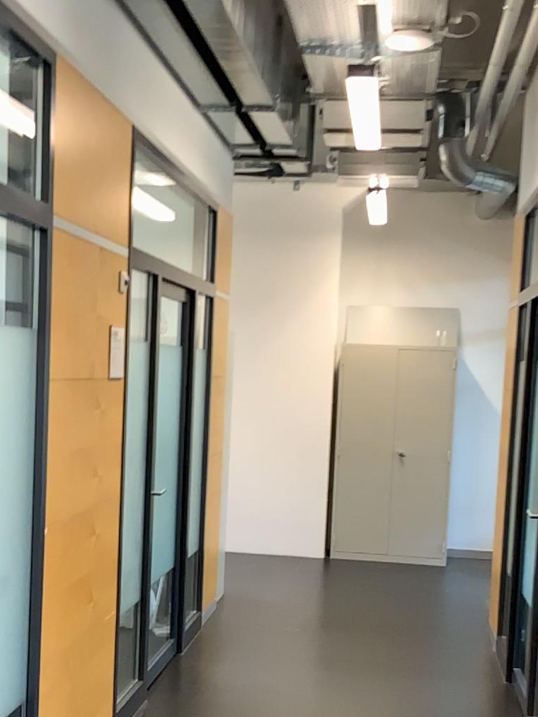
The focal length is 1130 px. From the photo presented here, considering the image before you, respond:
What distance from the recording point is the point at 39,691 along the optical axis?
3.74 m

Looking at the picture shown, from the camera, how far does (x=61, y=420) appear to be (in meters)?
4.05

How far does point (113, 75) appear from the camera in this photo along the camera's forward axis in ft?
14.5

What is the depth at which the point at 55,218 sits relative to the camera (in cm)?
408

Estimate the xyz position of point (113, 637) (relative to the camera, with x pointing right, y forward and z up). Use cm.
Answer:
(-67, 478, -120)

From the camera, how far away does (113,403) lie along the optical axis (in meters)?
4.65

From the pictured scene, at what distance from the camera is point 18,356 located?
3.58 meters

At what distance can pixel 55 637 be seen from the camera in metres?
4.03

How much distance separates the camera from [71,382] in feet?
13.6

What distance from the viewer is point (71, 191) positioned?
418 centimetres
